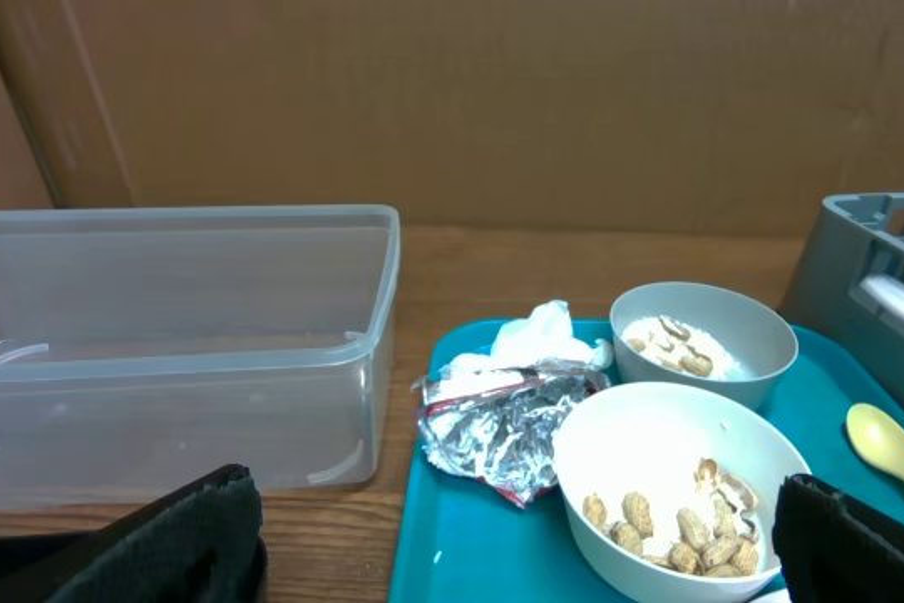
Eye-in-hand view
Along the line the hand is pointing, how far ahead of the fingertips does the foil at 493,412 lie? In millimetres, please. Format: JSON

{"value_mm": 178}

left/right distance from the fingertips to the yellow spoon at 883,444
In millimetres, please. Format: JSON Positive means right.

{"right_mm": 215}

Determine the axial distance between the fingertips and the yellow spoon at 883,444. In millimetres, please. Format: JSON

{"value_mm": 178}

